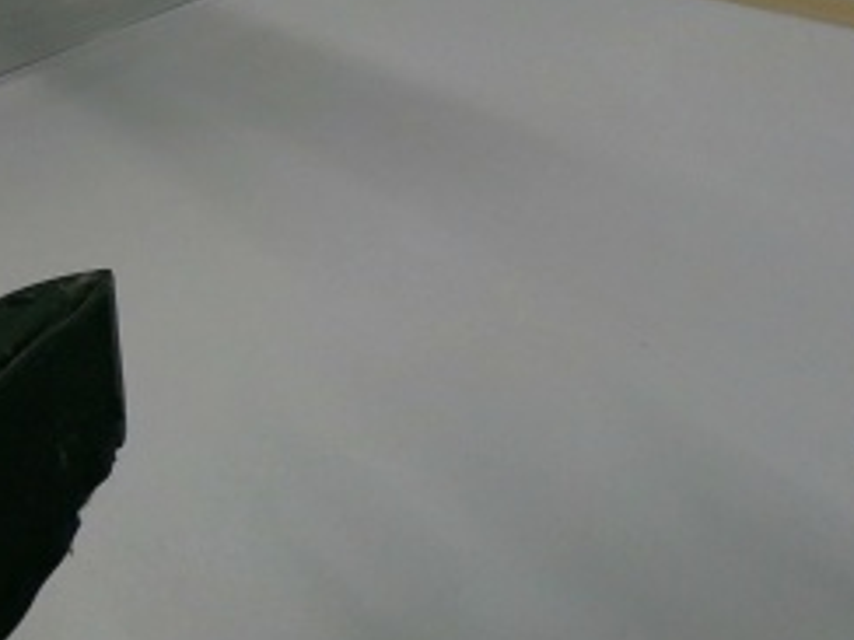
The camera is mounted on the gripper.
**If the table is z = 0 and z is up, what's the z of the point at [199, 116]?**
Its height is 0.000 metres.

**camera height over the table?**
It's 0.168 metres up.

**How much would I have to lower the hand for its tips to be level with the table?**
I'd estimate 0.093 metres.

